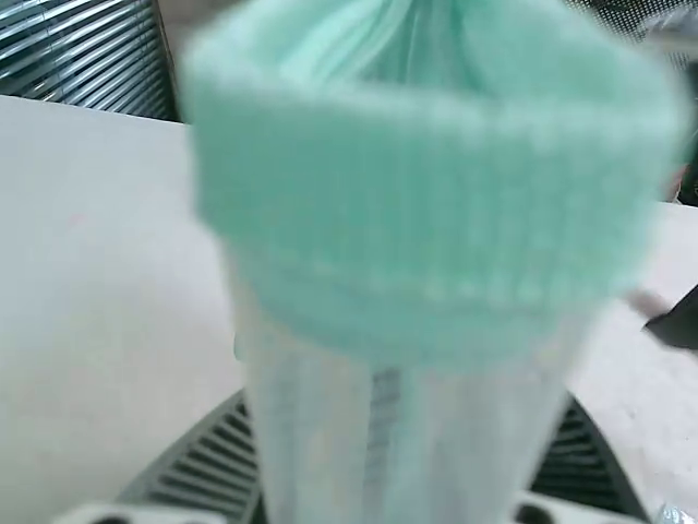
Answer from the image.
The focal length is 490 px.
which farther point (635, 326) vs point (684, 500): Point (635, 326)
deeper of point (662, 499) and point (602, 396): Point (602, 396)
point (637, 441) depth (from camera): 25 centimetres
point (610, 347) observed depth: 29 centimetres
